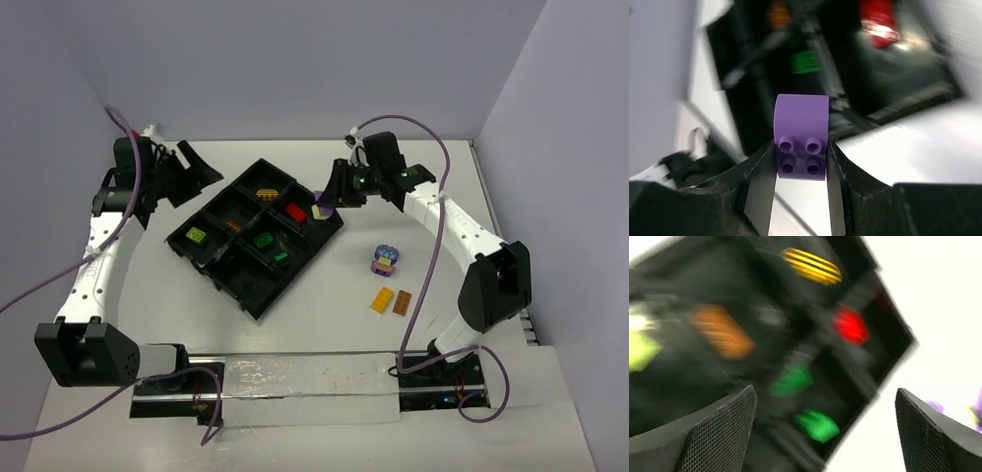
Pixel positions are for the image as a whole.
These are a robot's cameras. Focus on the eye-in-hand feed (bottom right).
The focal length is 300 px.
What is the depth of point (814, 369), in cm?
43.4
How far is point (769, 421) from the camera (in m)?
0.330
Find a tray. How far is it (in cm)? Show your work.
Location: (684, 269)
Edge pixels: (643, 256), (860, 415)
Span in the image = √((860 - 643)² + (415 - 256)²) = 269 px
Physical span ≈ 32.1 cm
Depth = focal length × physical span / span in the image = 300 × 32.1 / 269 = 35.8 cm
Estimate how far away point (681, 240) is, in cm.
31.0
